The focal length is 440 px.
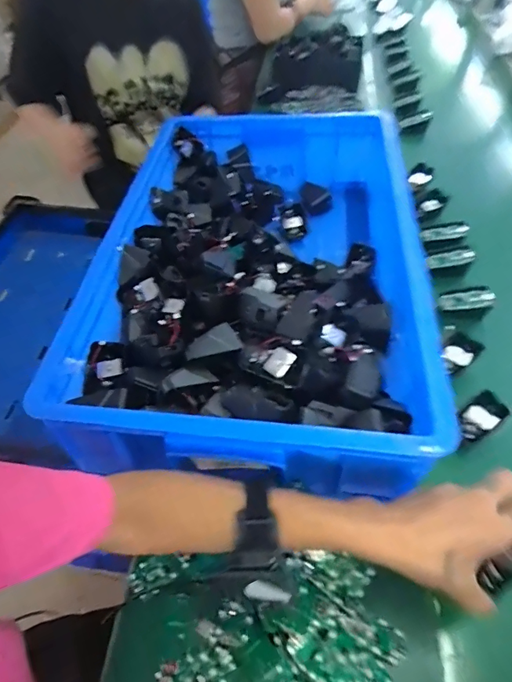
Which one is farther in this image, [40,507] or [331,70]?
[331,70]

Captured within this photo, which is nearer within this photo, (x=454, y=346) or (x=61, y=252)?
(x=454, y=346)

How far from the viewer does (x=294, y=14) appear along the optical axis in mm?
1498

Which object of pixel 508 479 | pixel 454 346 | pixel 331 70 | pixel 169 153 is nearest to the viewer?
pixel 508 479

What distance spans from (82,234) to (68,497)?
891 mm

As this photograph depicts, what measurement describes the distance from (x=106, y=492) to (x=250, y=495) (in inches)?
4.57

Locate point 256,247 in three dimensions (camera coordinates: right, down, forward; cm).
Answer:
(-0.2, -15.0, 71.4)

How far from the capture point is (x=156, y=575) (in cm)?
43.5

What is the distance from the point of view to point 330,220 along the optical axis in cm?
83.2

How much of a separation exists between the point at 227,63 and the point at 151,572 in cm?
165.0

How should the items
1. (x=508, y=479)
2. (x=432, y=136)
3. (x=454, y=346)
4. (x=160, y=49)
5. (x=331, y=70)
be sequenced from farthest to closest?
(x=432, y=136) > (x=331, y=70) > (x=160, y=49) > (x=454, y=346) > (x=508, y=479)

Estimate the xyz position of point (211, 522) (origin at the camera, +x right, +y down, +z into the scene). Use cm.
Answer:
(-3.6, 14.6, 34.8)

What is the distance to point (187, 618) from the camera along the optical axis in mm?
412

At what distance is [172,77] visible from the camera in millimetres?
1058

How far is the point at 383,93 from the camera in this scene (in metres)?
1.364

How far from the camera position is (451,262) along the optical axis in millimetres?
733

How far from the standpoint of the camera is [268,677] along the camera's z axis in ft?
1.215

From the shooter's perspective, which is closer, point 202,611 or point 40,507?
point 40,507

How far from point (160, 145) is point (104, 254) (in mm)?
288

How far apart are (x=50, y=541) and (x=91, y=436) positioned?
0.146 m

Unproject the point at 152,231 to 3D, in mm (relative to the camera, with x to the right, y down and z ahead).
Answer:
(-156, -163, 652)

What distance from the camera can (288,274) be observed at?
661mm

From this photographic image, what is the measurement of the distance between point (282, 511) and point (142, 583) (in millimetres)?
185
